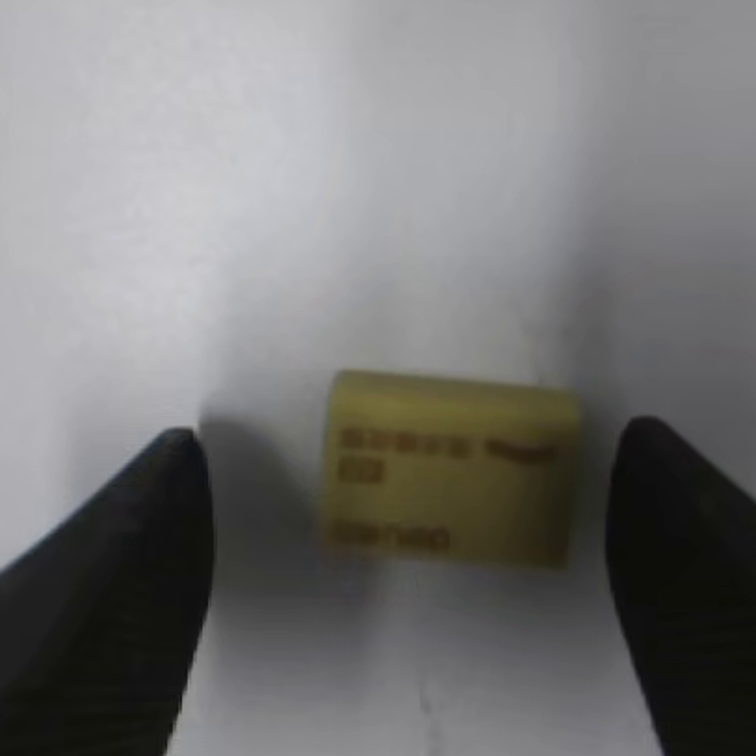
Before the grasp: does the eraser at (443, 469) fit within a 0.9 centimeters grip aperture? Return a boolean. False
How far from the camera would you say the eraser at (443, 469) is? Its depth is about 10.9 centimeters.
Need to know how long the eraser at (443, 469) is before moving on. Maybe 3.0 centimeters.
